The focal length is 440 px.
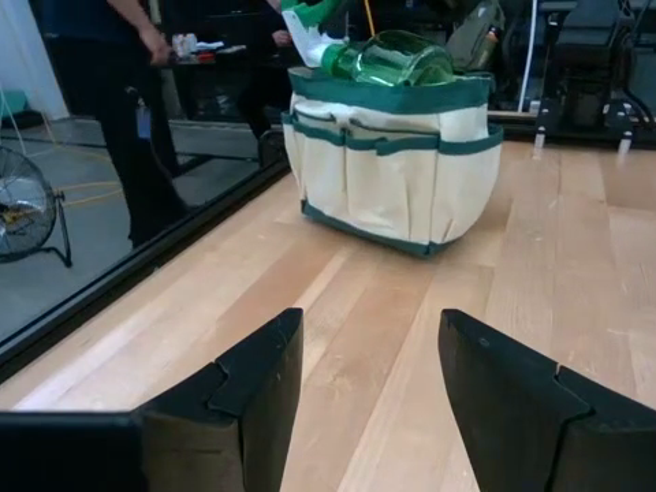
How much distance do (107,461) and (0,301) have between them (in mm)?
2181

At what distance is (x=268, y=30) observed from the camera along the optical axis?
7.079 ft

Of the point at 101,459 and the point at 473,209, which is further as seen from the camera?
the point at 473,209

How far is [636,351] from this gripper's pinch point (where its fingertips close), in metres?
0.254

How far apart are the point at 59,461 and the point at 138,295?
1.161 feet

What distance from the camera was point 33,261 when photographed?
6.639 ft

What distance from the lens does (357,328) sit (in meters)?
0.312

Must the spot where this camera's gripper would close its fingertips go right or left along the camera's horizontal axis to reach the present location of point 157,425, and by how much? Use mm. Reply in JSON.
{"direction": "left", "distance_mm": 25}

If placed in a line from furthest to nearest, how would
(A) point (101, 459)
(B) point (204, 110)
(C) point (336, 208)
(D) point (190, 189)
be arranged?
(B) point (204, 110)
(D) point (190, 189)
(C) point (336, 208)
(A) point (101, 459)

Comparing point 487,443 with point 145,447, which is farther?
point 487,443

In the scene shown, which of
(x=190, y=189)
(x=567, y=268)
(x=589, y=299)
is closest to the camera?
(x=589, y=299)

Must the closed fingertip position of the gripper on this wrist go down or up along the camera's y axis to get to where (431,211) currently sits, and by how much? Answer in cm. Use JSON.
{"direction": "up", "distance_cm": 4.8}

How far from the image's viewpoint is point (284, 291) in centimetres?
35.7

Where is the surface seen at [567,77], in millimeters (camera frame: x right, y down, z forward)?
(325, -229, 596)

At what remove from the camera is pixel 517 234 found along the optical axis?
0.414 m

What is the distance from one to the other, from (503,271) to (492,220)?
91 mm

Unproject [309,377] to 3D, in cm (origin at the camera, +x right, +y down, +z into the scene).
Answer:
(-1.1, 8.2, 27.5)

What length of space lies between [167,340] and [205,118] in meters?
3.564

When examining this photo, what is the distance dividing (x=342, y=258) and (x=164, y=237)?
16.8 centimetres

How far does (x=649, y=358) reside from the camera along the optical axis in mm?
272

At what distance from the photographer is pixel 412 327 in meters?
0.310

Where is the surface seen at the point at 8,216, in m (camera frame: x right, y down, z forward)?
(-1.362, -0.126, 1.875)

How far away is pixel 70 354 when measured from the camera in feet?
0.999

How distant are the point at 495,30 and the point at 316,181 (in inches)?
101.48

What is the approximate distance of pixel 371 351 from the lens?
0.959 ft

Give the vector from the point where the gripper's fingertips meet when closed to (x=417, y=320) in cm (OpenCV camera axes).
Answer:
(5.4, 3.3, 20.6)

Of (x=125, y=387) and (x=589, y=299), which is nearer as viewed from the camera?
(x=125, y=387)
